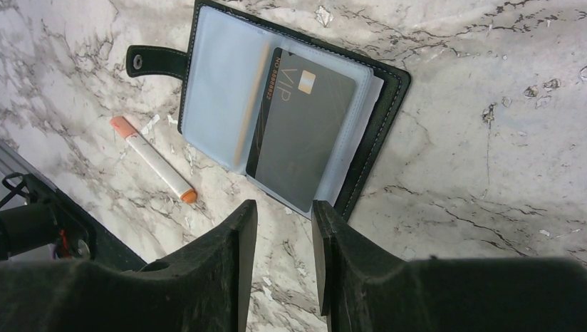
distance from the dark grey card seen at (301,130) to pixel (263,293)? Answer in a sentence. The direct distance between the dark grey card seen at (301,130) and pixel (263,293) works out to 146 millimeters.
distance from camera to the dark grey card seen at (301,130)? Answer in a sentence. The photo places the dark grey card seen at (301,130) at a depth of 177 millimeters.
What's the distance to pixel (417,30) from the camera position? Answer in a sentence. The camera's distance to pixel (417,30) comes out to 146 millimeters.
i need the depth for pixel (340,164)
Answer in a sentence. In camera coordinates, pixel (340,164) has a depth of 171 millimeters.
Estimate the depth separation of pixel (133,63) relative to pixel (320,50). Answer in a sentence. The range offset of pixel (133,63) beyond pixel (320,50) is 47 millimeters.
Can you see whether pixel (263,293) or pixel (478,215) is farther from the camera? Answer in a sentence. Comparing pixel (478,215) and pixel (263,293), the more distant object is pixel (263,293).
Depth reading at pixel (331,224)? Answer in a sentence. By my estimate, pixel (331,224) is 106 millimeters from the camera.
